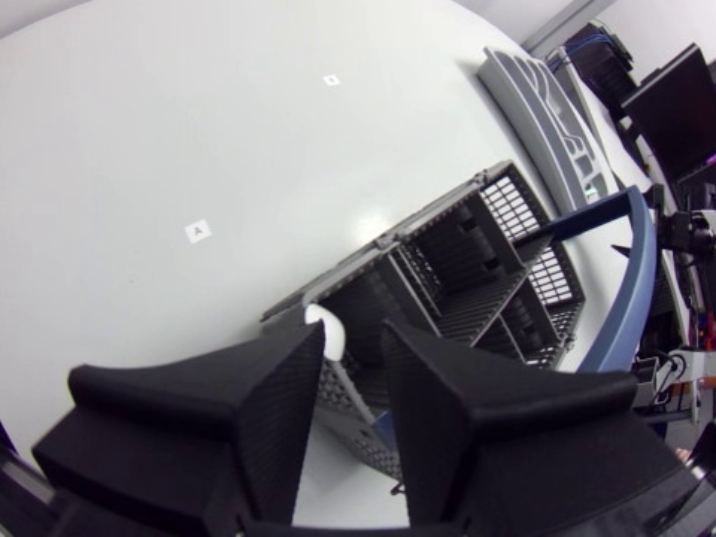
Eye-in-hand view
Taking depth into account, the surface at (172, 187) and the surface at (476, 313) are 24.8cm apart.
Behind the surface at (479, 239), at a greater camera distance, sits the surface at (564, 49), by 76.3cm.
The surface at (172, 187) sits 23.8cm from the camera.
The surface at (564, 49) lies at a distance from the surface at (367, 467) of about 157.9cm.
The surface at (223, 231) lies at a distance from the surface at (479, 239) of about 19.9cm.
